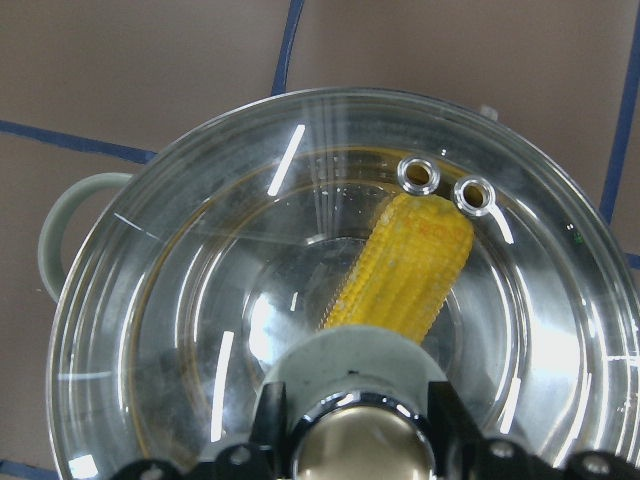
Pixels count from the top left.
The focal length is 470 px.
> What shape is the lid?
Round
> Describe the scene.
A clear lid covers a round container with a piece of yellow corn inside, seen from above. The container sits on a brownish surface marked with dark blue lines. Part of a dark gripper shows at the bottom edge, over the middle of the lid.
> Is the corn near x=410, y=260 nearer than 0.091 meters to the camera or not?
no
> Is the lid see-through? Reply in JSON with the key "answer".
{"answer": "yes"}
